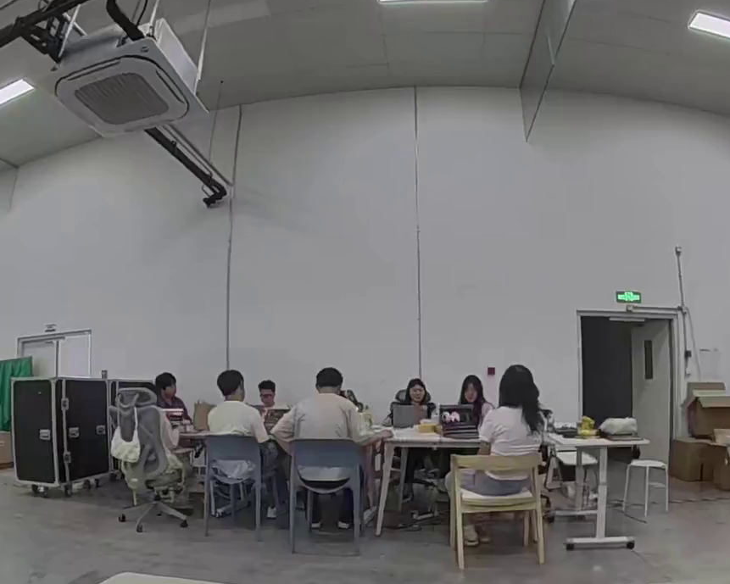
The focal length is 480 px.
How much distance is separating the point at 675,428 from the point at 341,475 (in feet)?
16.355

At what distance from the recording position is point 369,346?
6.158 meters

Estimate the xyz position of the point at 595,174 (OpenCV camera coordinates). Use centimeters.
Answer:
(318.6, -180.5, 629.0)

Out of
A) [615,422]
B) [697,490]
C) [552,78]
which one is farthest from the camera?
[552,78]

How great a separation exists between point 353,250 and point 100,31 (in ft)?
13.623

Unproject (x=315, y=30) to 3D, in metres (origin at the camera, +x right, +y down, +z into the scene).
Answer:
(-0.651, -3.348, 5.657)

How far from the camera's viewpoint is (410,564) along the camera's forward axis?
2675 millimetres

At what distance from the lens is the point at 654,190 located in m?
6.144

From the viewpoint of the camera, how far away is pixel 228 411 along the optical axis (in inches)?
136.93

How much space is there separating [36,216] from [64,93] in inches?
216.99

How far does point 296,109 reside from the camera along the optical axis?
7.037 m

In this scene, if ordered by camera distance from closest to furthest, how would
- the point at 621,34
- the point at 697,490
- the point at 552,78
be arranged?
the point at 697,490 < the point at 621,34 < the point at 552,78

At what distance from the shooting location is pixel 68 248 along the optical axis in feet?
23.255

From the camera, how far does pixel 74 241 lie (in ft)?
23.293

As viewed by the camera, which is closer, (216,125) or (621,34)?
(621,34)

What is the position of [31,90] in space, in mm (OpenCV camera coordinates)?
(-4805, -3226, 5737)

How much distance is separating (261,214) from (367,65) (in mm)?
2543

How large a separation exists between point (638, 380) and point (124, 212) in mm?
8253

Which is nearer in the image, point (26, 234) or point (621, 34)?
point (621, 34)

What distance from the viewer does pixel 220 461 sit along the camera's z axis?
338.2 centimetres

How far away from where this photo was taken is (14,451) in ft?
13.994

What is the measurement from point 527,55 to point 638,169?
7.397 ft
